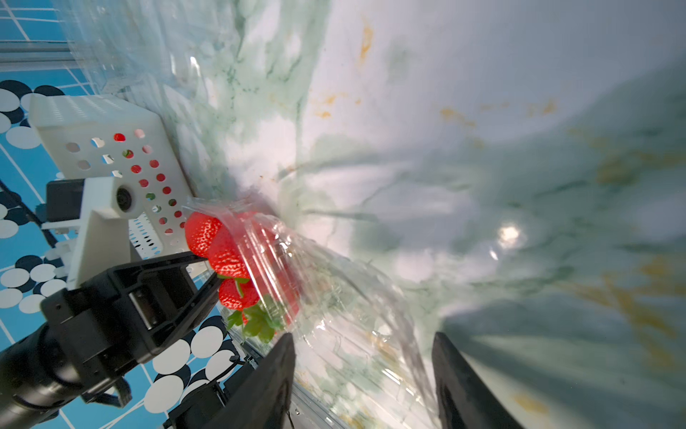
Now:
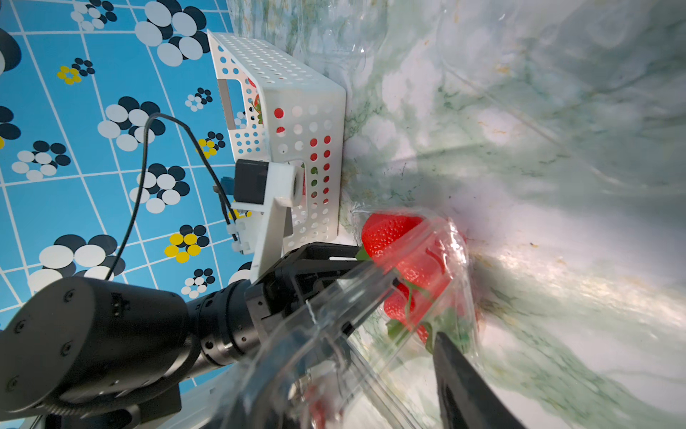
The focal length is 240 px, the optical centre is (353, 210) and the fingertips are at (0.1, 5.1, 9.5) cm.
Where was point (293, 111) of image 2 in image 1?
[92, 143]
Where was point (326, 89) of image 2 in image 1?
[131, 117]
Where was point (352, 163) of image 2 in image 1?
[190, 178]
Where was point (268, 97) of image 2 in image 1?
[47, 134]
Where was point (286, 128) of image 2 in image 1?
[89, 160]
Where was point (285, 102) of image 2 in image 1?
[76, 136]
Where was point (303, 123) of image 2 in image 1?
[111, 153]
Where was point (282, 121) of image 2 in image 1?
[81, 154]
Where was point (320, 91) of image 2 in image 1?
[122, 120]
